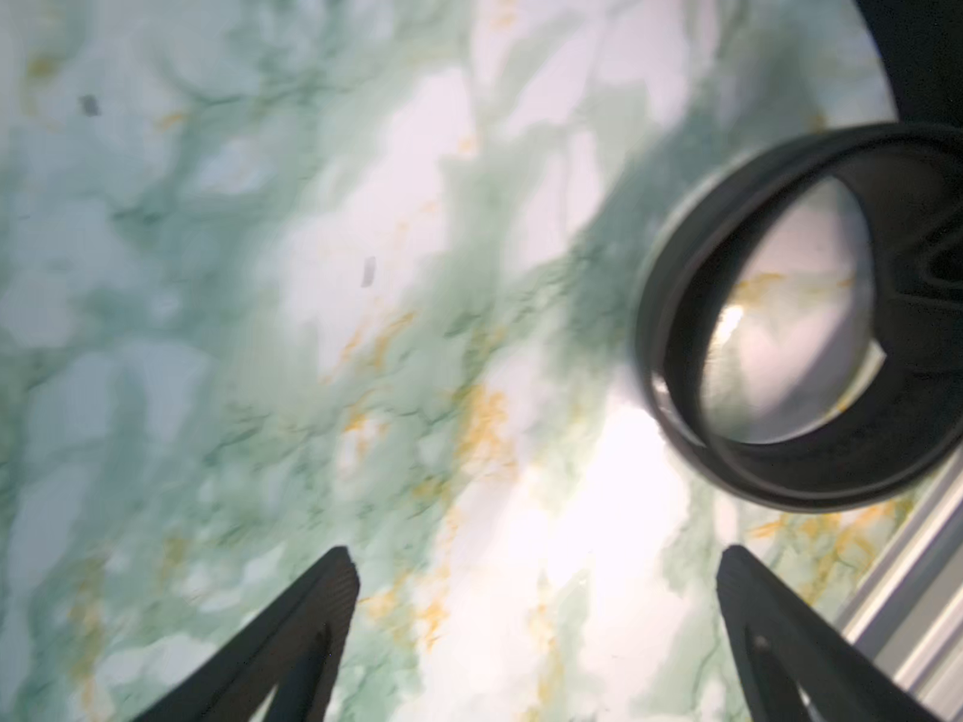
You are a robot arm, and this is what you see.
- axial distance tip to the coiled belt @ (838, 481): 1.9 in.
- L/R of the coiled belt @ (838, 481) w.r.t. gripper: Right.
